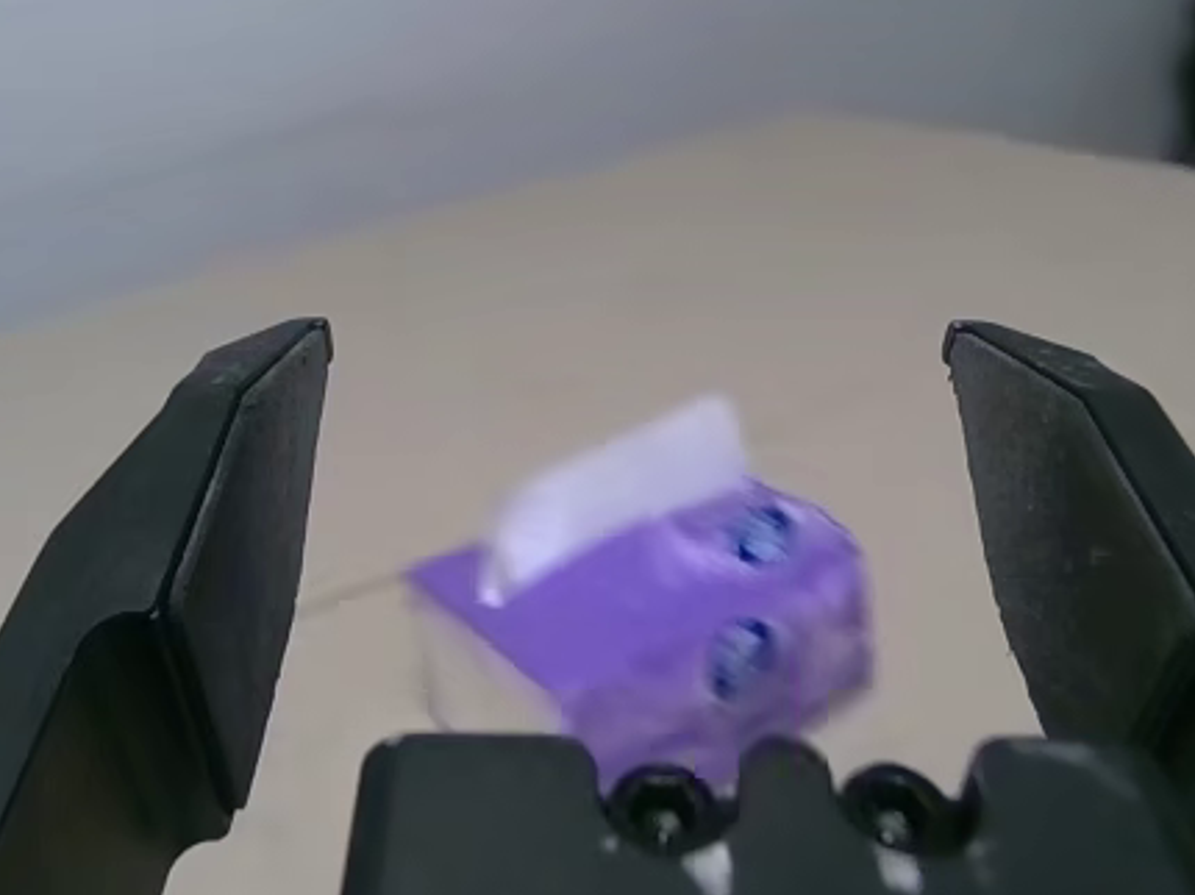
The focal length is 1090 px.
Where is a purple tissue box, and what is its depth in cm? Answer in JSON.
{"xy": [707, 629], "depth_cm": 31.1}
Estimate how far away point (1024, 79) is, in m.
1.886
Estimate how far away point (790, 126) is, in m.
1.155
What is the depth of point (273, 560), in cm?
10.2
